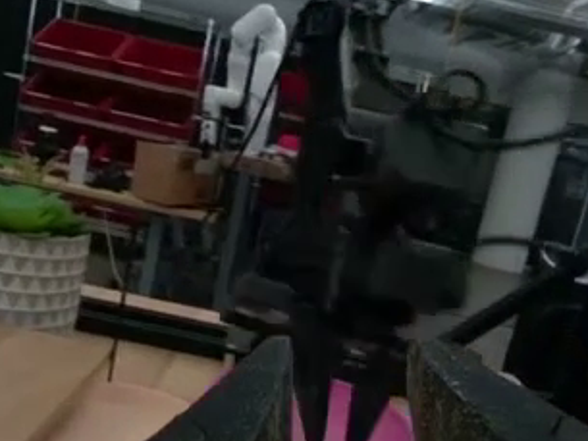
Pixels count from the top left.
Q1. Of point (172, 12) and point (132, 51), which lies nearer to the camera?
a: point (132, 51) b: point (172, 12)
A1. a

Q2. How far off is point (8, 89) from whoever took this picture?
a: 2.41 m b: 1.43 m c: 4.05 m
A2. c

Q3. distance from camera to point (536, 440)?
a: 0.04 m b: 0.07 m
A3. b

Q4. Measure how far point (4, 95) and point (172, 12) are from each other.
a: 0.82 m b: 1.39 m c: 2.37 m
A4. b

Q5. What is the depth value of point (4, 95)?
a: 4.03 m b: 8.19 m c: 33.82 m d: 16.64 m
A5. a

